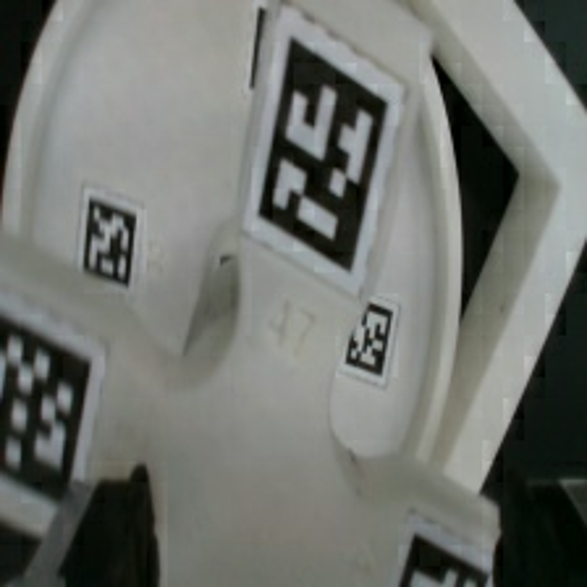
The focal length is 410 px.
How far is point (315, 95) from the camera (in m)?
0.077
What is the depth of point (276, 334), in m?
0.083
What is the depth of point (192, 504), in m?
0.086
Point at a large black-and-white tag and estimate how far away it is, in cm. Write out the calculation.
Position in the image: (328, 121)
Endpoints: (258, 136), (389, 164)
Apparent span = √((389 - 258)² + (164 - 136)²) = 134 px
True span ≈ 2.5 cm
Depth = focal length × true span / apparent span = 410 × 2.5 / 134 = 7.6 cm
